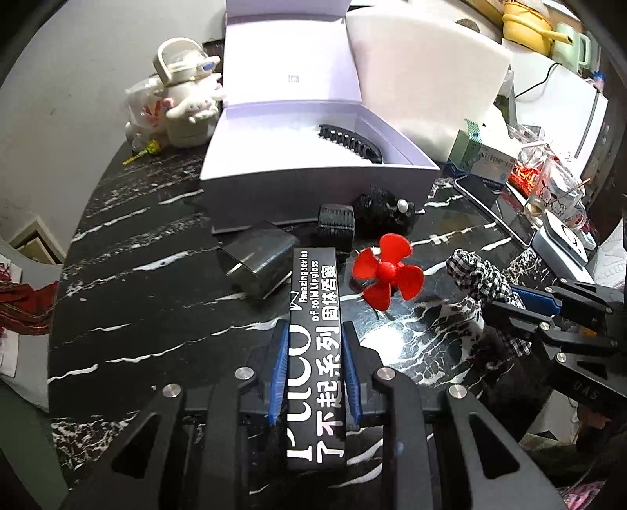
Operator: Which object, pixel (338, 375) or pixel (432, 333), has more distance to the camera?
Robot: pixel (432, 333)
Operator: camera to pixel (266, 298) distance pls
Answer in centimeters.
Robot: 17.4
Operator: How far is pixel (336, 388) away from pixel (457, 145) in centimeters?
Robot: 39.2
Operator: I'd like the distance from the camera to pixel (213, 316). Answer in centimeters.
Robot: 16.1
